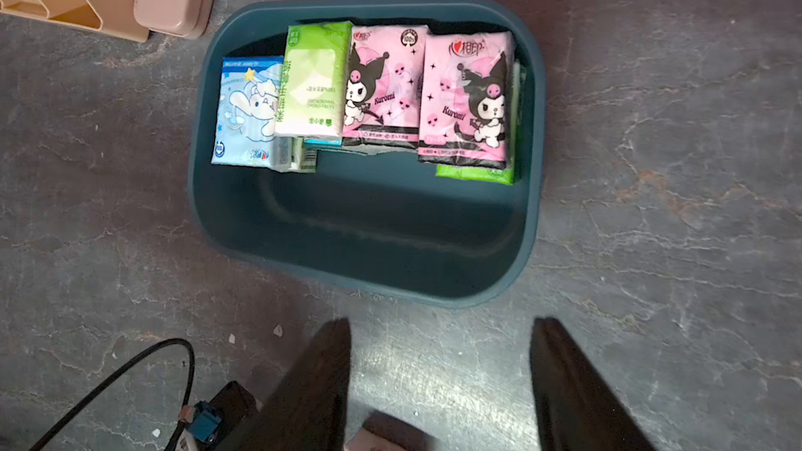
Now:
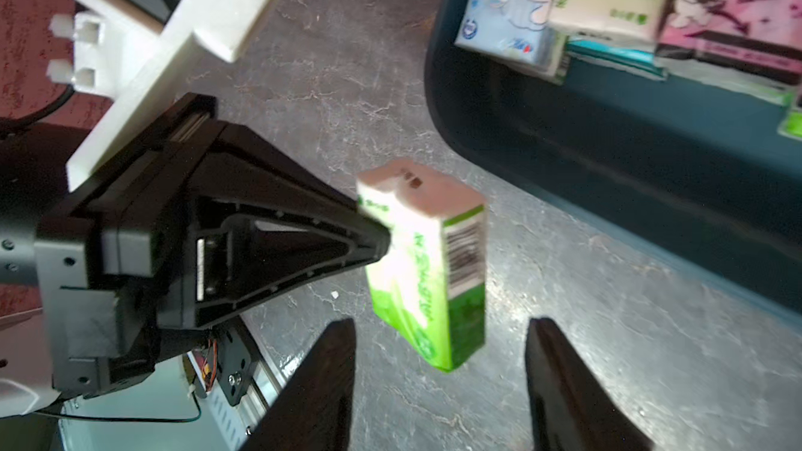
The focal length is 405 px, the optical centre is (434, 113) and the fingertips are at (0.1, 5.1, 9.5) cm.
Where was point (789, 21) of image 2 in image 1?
[401, 111]
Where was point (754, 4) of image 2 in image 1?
[383, 103]
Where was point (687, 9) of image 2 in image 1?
[351, 111]
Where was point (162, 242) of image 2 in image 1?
out of view
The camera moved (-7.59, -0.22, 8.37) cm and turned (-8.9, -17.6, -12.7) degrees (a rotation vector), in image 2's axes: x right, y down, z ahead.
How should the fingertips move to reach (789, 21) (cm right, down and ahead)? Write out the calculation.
In image 1: (401, 111)
Lens distortion: small
Without the rotation = (401, 111) rotated by (8.9, 17.6, 12.7) degrees = (535, 53)
Shift in x = 535 - 789 = -254 px
Pixels from centre = 535 - 434 = 101 px
Depth = (focal length × move right - pixels from centre × move ahead) / shift = (405 × (-7.59) - 101 × 8.37) / (-254) = (-3073.95 - 845.37) / (-254) = -3919.32 / (-254) = 15.4 cm
Right of the camera ≈ 13.6 cm
Down from the camera ≈ -3.3 cm
Offset = (right, down, depth) - fingertips = (13.6, -3.3, 15.4) - (0.1, 5.1, 9.5) = (13.5, -8.4, 5.9) cm
Is that point where the fingertips would close? no
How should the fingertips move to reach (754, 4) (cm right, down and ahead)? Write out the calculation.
In image 1: (383, 103)
Lens distortion: small
Without the rotation = (383, 103) rotated by (8.9, 17.6, 12.7) degrees = (519, 42)
Shift in x = 519 - 754 = -235 px
Pixels from centre = 519 - 434 = 85 px
Depth = (focal length × move right - pixels from centre × move ahead) / shift = (405 × (-7.59) - 85 × 8.37) / (-235) = (-3073.95 - 711.45) / (-235) = -3785.4 / (-235) = 16.1 cm
Right of the camera ≈ 12.8 cm
Down from the camera ≈ -4.0 cm
Offset = (right, down, depth) - fingertips = (12.8, -4.0, 16.1) - (0.1, 5.1, 9.5) = (12.7, -9.1, 6.6) cm
Is that point where the fingertips would close? no
